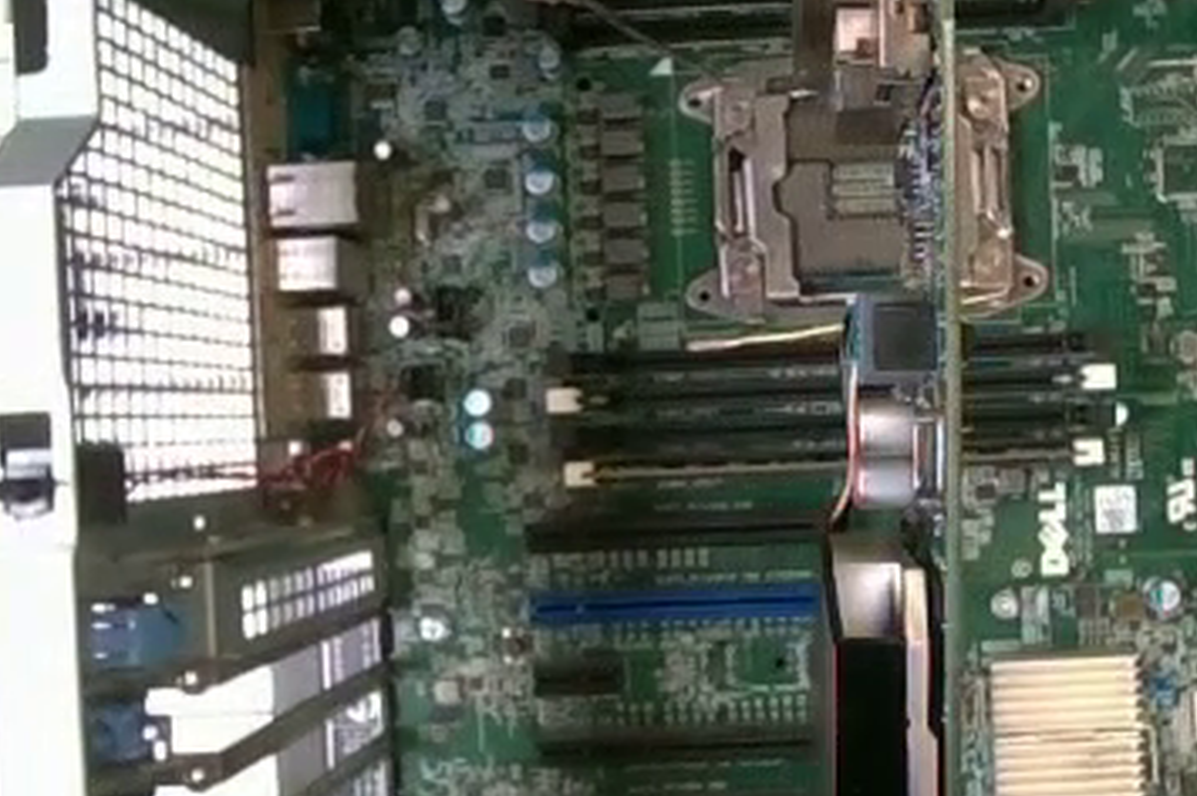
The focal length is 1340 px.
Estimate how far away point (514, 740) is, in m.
0.39
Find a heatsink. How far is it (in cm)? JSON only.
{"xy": [1067, 713], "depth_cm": 37.7}
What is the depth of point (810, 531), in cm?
37.8
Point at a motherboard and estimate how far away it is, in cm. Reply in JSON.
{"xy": [595, 419], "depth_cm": 37.4}
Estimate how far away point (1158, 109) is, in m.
0.38
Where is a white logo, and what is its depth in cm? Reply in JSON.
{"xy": [1050, 497], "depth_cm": 38.1}
